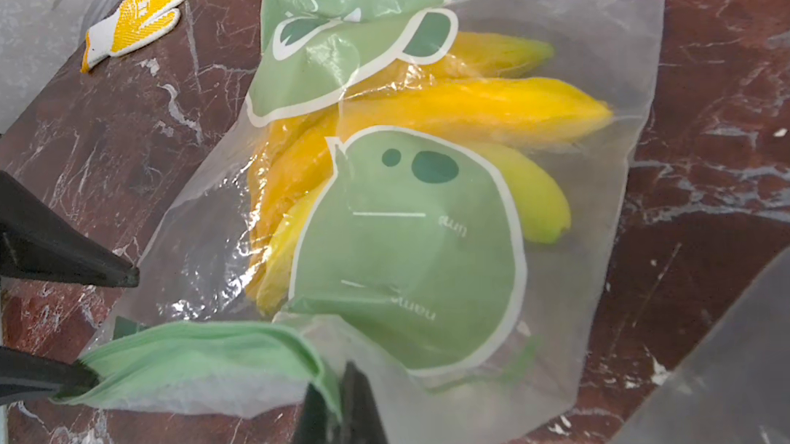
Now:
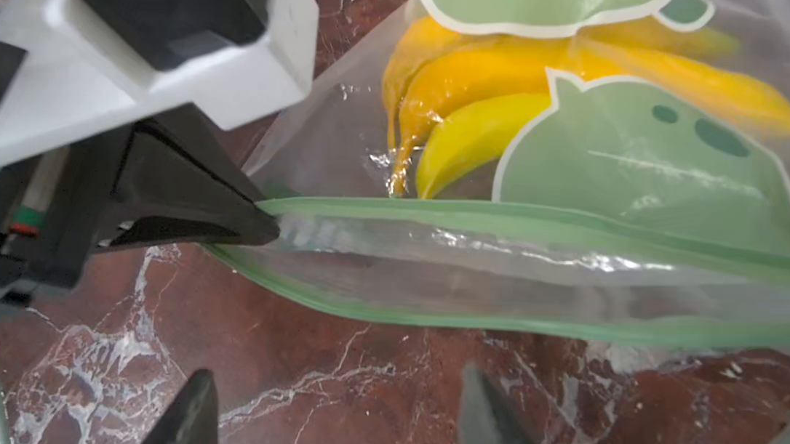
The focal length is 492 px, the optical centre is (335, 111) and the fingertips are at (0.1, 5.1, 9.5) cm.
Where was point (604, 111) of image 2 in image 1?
[352, 170]
